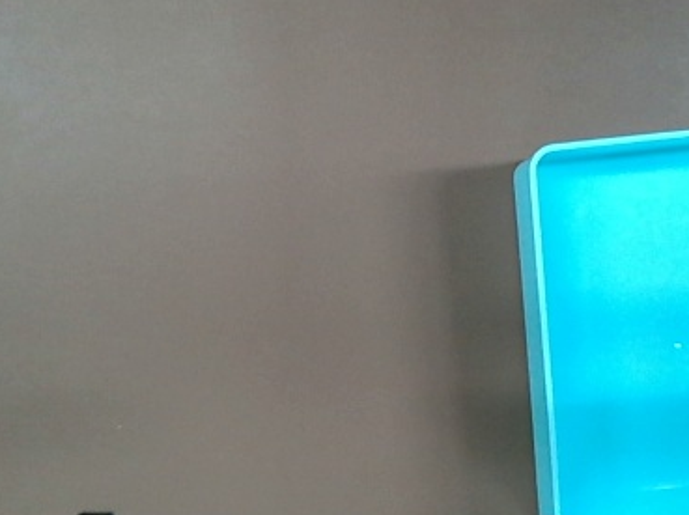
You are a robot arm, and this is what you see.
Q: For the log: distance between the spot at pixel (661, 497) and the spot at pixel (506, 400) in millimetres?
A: 146 mm
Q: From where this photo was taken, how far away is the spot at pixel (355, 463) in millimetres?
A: 549 mm
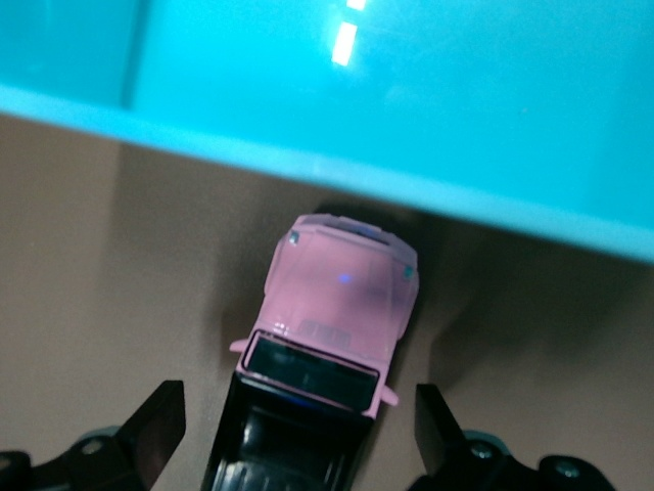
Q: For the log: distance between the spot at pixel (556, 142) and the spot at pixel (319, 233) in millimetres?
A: 98 mm
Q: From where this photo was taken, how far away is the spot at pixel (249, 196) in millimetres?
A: 164 mm
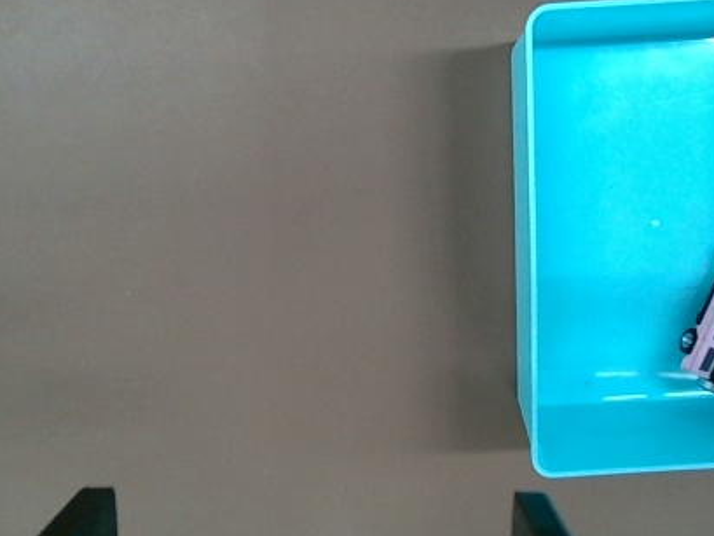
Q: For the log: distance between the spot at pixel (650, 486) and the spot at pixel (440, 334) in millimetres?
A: 231 mm
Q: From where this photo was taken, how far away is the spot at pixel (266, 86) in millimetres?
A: 530 mm
